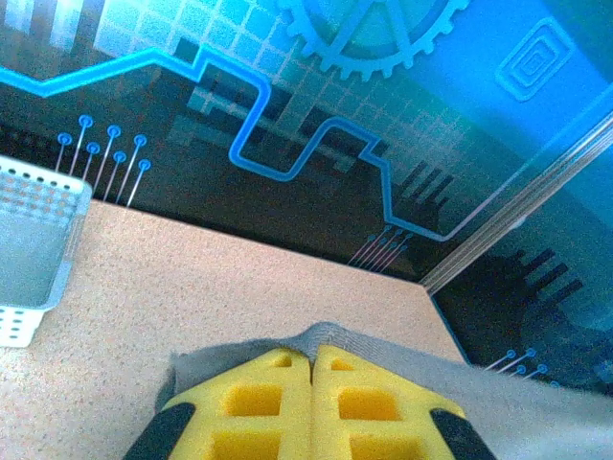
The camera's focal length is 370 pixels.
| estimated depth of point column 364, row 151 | 67.8 centimeters |
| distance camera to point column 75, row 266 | 49.0 centimeters |
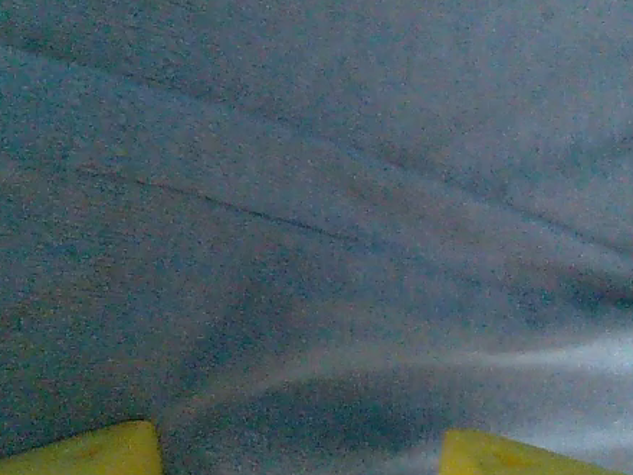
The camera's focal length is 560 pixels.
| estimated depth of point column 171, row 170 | 8.7 centimeters |
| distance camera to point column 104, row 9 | 8.4 centimeters |
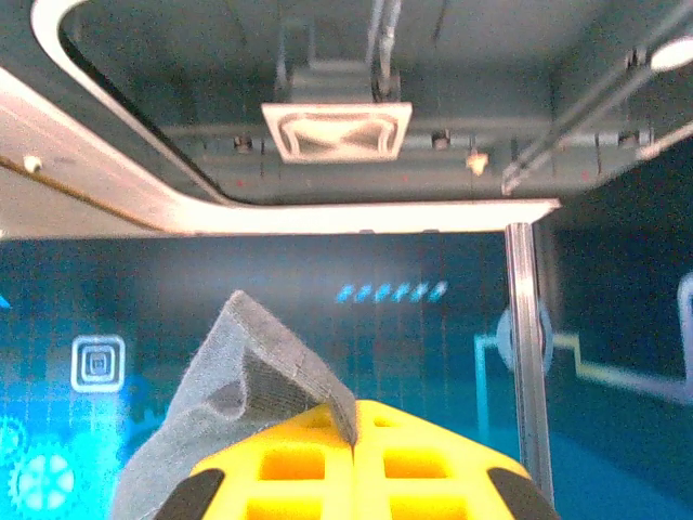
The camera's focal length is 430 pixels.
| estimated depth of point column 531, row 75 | 362.5 centimeters |
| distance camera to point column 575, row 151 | 421.5 centimeters |
